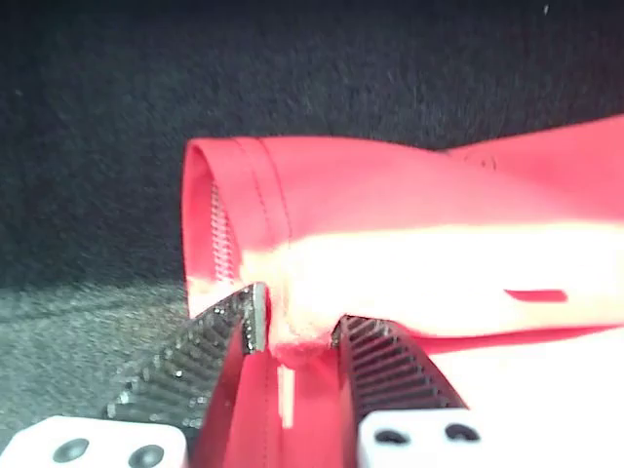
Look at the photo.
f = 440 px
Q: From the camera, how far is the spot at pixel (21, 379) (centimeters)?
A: 15.4 cm.
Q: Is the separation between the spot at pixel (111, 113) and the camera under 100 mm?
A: No.
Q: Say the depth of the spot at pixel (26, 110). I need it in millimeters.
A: 156 mm.
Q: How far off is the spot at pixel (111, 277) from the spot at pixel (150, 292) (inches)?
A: 0.6 in.
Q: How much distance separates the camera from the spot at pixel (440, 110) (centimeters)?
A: 14.9 cm.
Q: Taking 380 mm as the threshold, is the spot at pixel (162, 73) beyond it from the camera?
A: No.
